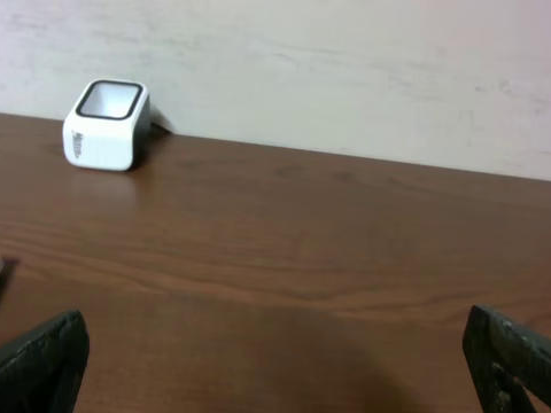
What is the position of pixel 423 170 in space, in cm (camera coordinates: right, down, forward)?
(23.5, -5.8, 59.7)

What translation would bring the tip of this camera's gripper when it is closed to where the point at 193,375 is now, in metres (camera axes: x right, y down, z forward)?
(-0.055, 0.083, 0.163)

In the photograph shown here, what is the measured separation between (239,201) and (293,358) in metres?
0.223

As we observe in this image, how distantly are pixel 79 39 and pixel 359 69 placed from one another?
41.6 centimetres

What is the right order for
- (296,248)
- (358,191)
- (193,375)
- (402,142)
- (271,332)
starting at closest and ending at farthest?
(193,375) < (271,332) < (296,248) < (358,191) < (402,142)

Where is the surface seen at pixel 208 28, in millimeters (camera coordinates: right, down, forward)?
(-96, -254, 526)

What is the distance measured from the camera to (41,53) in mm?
556

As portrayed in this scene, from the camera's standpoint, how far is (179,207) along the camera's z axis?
1.421 feet

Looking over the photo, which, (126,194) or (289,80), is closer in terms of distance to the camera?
(126,194)

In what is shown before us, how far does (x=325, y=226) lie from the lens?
0.432 metres

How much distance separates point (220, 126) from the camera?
60.1 centimetres

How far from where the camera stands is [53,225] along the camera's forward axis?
1.239 ft

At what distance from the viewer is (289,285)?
0.344 meters

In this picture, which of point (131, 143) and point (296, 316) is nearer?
point (296, 316)

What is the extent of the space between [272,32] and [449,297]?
0.410 meters

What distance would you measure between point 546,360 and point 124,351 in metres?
0.265

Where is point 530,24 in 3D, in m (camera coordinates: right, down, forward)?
(0.344, -0.245, 0.501)

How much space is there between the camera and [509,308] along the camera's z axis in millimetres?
351

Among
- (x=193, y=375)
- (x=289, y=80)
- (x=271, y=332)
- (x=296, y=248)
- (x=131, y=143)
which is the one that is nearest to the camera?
(x=193, y=375)

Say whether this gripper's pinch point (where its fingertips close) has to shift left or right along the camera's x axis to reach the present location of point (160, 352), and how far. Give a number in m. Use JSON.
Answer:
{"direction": "left", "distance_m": 0.082}

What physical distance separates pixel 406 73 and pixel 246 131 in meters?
0.256

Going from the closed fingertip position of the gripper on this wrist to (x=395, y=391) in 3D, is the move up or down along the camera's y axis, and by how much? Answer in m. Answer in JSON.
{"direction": "down", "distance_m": 0.097}

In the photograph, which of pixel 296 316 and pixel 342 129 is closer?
pixel 296 316

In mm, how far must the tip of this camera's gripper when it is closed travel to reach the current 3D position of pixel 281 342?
207

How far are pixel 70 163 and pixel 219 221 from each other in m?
0.238

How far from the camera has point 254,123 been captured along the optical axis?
59.4cm

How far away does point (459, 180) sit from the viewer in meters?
0.583
